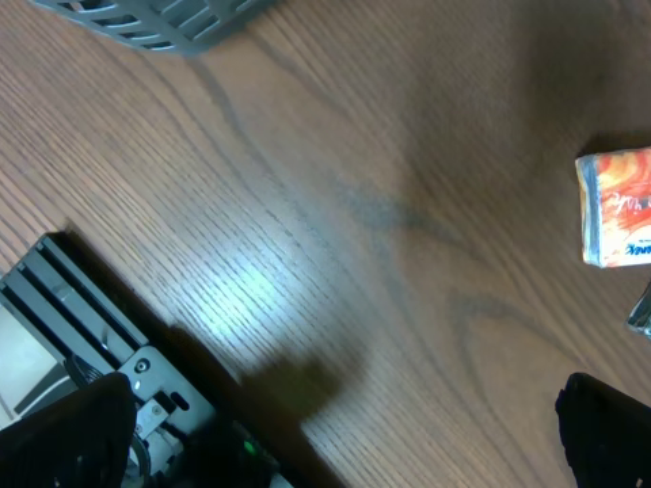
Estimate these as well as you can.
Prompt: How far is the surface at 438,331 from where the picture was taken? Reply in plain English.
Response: The surface at 438,331 appears at a camera distance of 12.3 inches.

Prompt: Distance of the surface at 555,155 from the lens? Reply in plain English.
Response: The surface at 555,155 is at a depth of 11.7 inches.

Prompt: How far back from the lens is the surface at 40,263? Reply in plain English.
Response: The image puts the surface at 40,263 at a depth of 12.3 inches.

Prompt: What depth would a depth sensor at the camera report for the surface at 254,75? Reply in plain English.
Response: The surface at 254,75 has a depth from the camera of 12.2 inches.

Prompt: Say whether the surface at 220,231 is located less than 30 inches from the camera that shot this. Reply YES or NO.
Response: YES

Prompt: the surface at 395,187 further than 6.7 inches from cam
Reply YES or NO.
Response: YES

